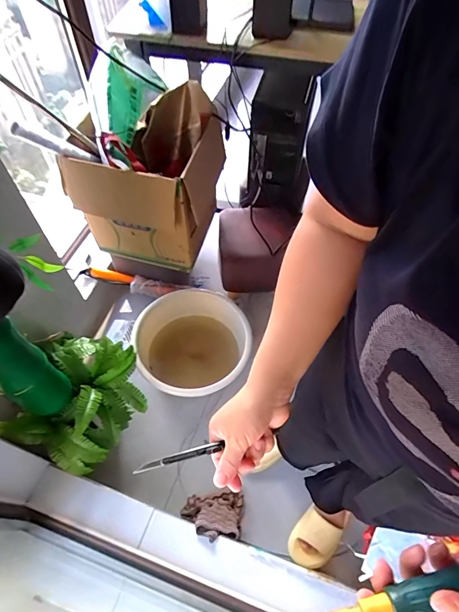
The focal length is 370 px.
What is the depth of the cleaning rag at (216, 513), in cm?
99.4
